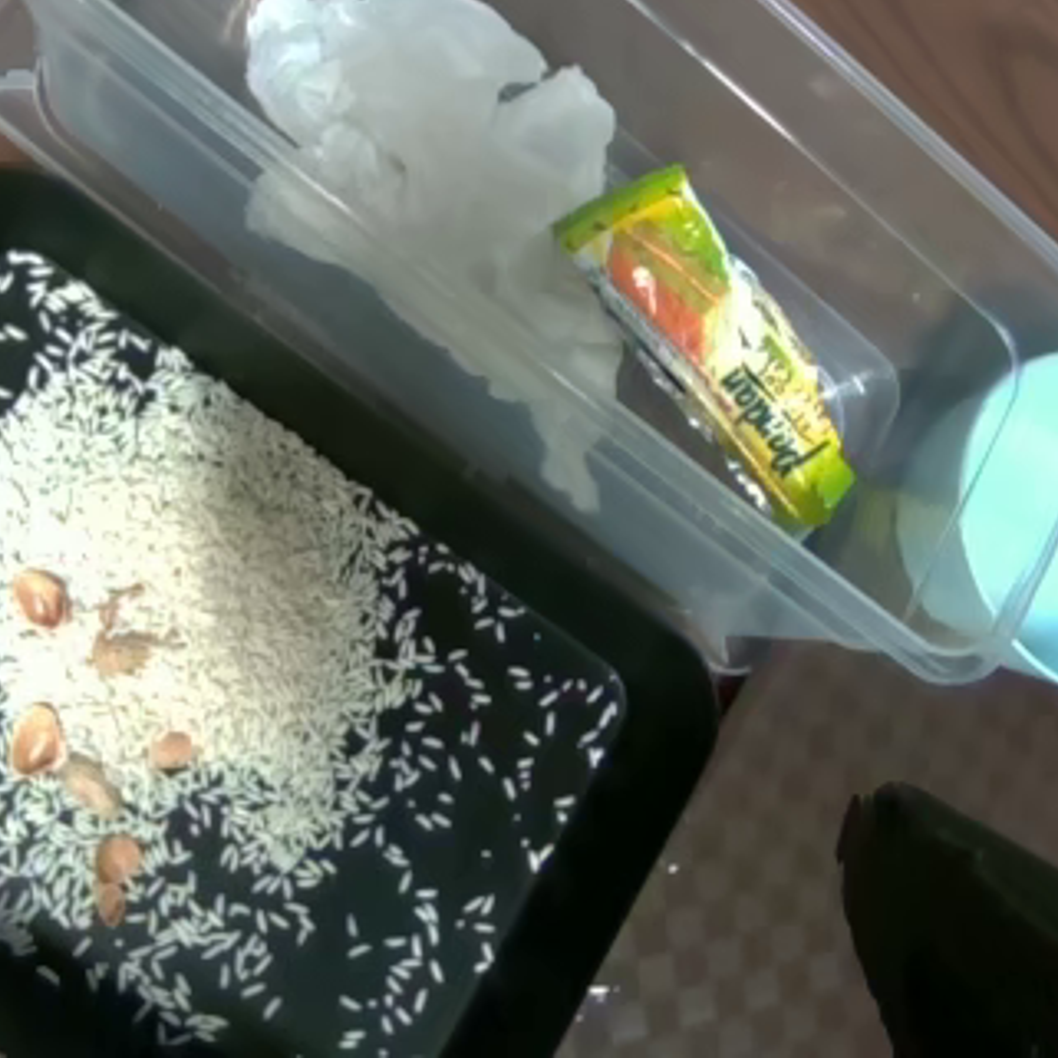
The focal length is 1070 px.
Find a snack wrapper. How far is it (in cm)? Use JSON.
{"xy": [700, 318], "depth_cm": 36.0}
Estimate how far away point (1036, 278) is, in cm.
31.8
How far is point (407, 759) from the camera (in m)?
0.330
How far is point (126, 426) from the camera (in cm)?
32.1
